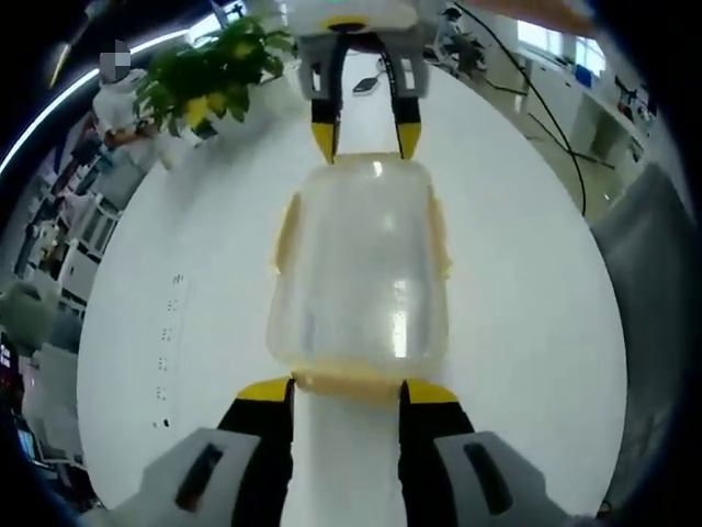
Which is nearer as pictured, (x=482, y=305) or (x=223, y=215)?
(x=482, y=305)

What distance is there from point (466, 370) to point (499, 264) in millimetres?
110

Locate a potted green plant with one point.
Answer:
[208, 70]

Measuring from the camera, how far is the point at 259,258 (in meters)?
0.258

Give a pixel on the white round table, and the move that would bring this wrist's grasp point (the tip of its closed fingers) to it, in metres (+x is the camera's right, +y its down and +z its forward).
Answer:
(176, 329), offset (-0.226, 0.026, 0.115)

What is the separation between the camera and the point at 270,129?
42.9 cm

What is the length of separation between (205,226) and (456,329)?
36.9 centimetres

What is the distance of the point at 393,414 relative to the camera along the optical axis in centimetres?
15.8

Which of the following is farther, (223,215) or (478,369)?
(223,215)

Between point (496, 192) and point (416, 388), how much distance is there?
259 mm

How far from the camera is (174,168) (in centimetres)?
51.2

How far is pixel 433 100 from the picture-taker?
1.227 feet

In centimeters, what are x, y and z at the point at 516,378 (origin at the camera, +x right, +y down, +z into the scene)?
(14.7, 9.2, 14.6)

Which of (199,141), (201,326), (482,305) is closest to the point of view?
(482,305)

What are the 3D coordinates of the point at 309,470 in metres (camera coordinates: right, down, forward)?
(-0.033, 0.172, 0.145)

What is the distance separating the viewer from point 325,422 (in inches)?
6.50

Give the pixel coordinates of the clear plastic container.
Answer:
(360, 275)

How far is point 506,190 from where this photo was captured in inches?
9.17

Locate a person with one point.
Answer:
[115,104]

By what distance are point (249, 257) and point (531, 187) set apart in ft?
1.270

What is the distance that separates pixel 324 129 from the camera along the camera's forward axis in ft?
0.549
